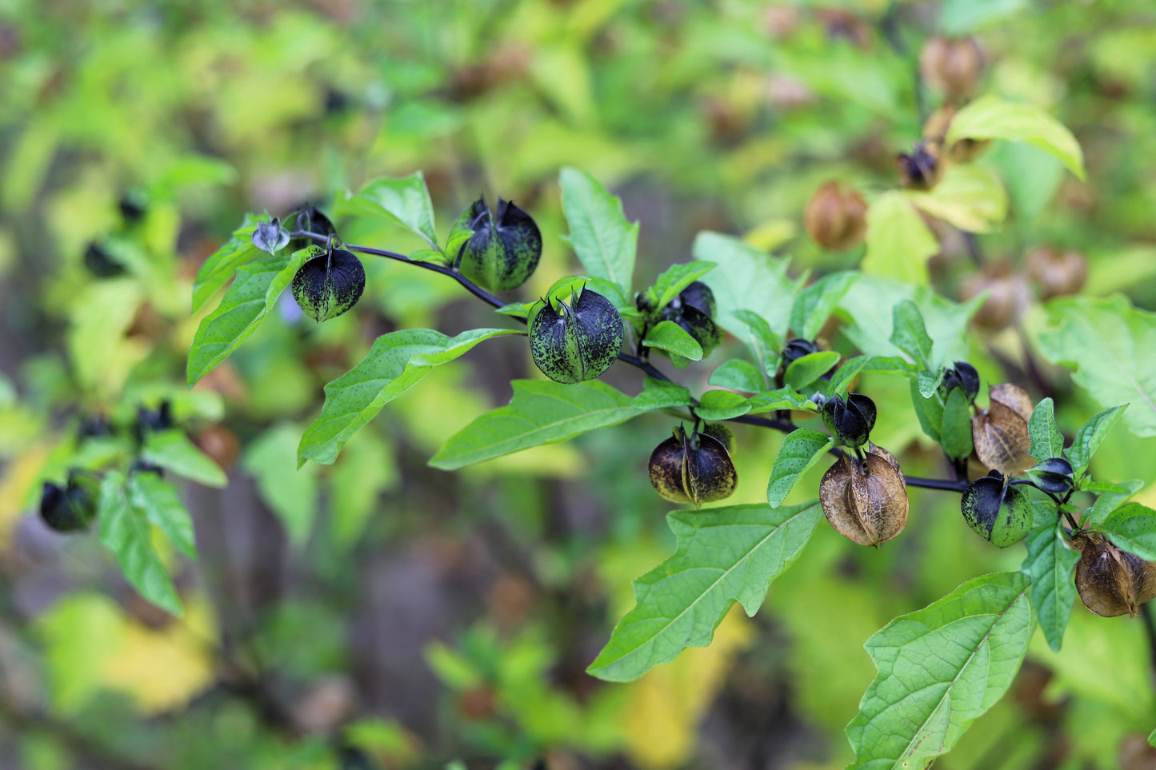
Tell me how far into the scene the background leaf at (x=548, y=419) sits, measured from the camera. 337 millimetres
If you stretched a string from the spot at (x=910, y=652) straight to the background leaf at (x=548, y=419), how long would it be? 119 millimetres
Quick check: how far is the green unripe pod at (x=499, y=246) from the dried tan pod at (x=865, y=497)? 125 millimetres
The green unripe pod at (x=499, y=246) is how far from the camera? 333 millimetres
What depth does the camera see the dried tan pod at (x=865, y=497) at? 317 millimetres
